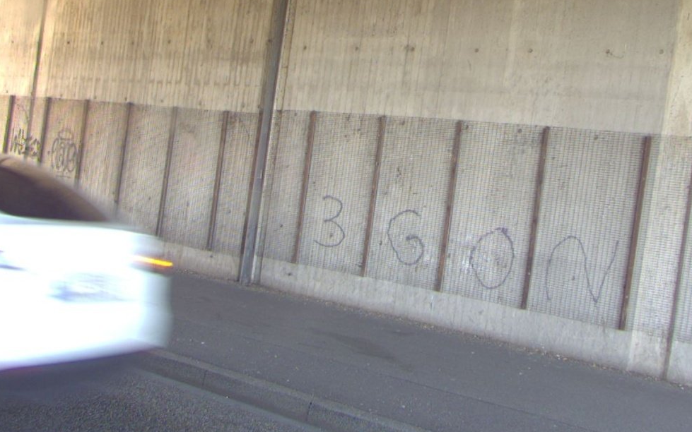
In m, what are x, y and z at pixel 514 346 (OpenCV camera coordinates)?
(1.91, 1.42, 7.89)

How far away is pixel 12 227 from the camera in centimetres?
349

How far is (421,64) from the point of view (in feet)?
28.6

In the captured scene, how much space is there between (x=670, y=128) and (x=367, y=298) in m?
3.99

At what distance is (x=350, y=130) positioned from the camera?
9.21m

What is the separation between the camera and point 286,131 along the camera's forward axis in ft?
31.9

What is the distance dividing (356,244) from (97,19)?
20.8 ft

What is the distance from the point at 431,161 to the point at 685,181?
2.84 meters

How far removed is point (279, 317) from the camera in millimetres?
7955

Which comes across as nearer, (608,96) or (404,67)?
(608,96)

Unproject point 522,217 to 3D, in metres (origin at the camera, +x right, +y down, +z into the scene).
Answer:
(2.02, 0.02, 8.00)

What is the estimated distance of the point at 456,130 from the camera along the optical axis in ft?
27.7

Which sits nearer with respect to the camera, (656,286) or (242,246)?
(656,286)

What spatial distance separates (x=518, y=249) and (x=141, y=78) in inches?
263

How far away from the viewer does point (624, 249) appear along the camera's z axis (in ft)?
24.3

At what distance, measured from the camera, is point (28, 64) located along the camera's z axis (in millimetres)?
12795

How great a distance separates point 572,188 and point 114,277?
547 cm

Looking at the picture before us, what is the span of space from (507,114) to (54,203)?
565 cm

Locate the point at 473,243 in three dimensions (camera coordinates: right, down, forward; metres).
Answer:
(1.51, 0.32, 8.25)

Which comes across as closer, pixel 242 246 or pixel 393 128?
pixel 393 128

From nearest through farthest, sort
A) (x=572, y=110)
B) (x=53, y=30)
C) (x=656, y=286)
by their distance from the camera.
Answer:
1. (x=656, y=286)
2. (x=572, y=110)
3. (x=53, y=30)

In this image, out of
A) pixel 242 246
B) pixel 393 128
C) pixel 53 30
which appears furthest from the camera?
pixel 53 30

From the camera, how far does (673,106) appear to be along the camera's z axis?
7.28m
